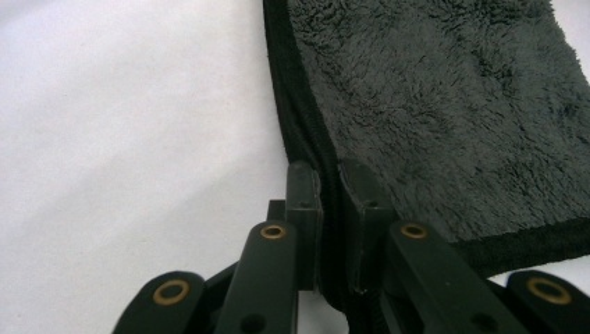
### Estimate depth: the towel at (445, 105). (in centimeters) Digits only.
11.6

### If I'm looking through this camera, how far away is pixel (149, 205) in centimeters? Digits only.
11.6

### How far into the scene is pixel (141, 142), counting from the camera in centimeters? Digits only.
12.3

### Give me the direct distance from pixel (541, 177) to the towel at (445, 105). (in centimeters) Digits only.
4.3

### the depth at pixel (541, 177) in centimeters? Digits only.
10.9

